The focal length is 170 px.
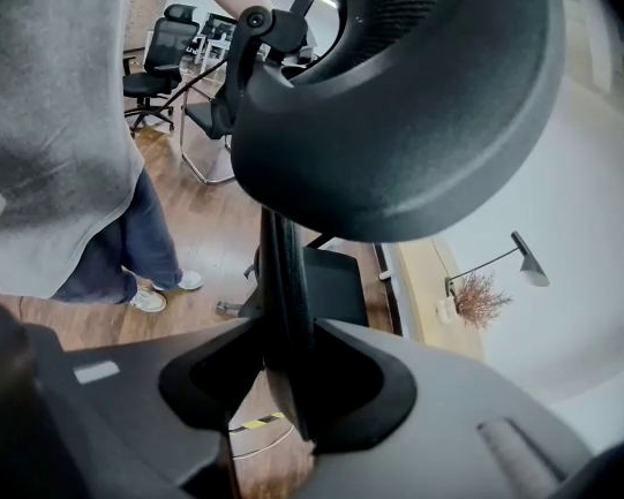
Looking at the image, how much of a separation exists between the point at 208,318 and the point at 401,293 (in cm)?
90.7

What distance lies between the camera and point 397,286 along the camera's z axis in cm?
163.4

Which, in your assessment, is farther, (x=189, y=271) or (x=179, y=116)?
(x=179, y=116)

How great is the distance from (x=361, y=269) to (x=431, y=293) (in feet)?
3.259

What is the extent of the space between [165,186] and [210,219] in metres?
0.424

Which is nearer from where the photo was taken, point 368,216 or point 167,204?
point 368,216

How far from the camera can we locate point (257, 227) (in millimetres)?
1197

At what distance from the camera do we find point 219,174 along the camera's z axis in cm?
120.1

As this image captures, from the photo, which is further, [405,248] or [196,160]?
[196,160]

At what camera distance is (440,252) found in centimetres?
100.8

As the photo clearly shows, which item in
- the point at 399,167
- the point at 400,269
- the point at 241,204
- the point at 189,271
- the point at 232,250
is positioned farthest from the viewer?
the point at 241,204

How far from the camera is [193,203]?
3.215 feet

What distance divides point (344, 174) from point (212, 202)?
4.164 ft

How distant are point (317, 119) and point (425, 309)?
717 millimetres

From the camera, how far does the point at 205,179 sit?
3.569 ft

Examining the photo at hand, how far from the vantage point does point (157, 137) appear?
986 millimetres

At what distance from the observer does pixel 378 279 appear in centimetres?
174.3

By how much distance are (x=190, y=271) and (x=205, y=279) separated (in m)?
0.095

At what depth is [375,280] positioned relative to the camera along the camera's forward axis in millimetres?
1703

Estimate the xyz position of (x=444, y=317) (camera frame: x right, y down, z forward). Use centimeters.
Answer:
(51.2, 26.6, 57.8)

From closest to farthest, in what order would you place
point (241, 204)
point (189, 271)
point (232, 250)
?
point (189, 271), point (232, 250), point (241, 204)

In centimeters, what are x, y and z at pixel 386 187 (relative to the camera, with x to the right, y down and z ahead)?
(2.8, -2.2, 5.9)

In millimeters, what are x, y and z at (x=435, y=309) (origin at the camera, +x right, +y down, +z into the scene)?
(498, 245, 624)
